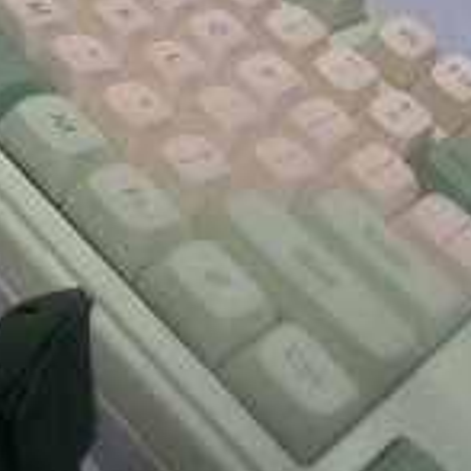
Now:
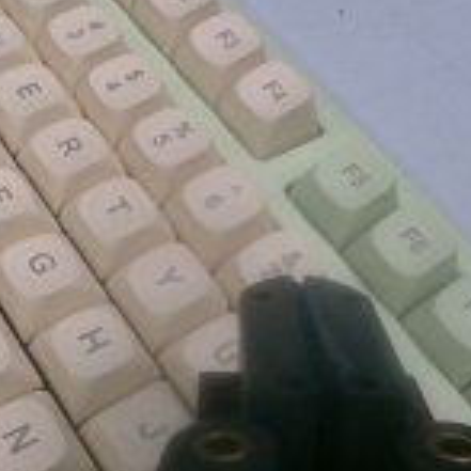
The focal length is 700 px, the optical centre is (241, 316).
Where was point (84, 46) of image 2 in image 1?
out of view
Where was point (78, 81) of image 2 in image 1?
out of view
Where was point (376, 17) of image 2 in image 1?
out of view
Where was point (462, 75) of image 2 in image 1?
out of view
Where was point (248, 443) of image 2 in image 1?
on the gripper
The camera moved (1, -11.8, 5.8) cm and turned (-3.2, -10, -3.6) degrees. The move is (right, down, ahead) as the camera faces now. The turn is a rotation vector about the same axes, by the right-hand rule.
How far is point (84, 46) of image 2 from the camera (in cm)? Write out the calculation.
In image 1: out of view, so can't triangulate
Depth by eye: about 15.8 cm
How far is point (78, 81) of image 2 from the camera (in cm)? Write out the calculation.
In image 1: out of view, so can't triangulate
Depth by eye: about 15.7 cm
